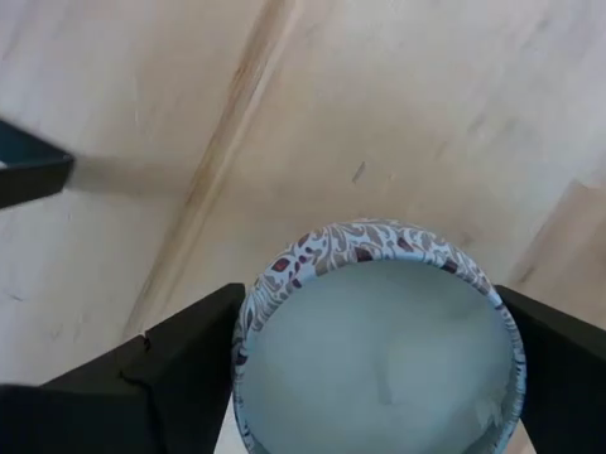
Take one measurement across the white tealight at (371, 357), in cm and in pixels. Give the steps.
Physical size ≈ 5.2 cm
Endpoints: (249, 357), (510, 357)
Size in pixels = 510 - 249 = 261 px
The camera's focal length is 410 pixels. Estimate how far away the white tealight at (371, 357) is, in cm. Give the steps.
Depth = focal length · physical size / size in pixels = 410 · 5.2 / 261 = 8.2 cm
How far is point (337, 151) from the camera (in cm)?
12.1
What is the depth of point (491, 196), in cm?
12.8
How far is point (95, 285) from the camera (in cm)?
12.4
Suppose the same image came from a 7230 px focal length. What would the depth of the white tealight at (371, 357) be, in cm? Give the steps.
Depth = focal length · physical size / size in pixels = 7230 · 5.2 / 261 = 144.0 cm
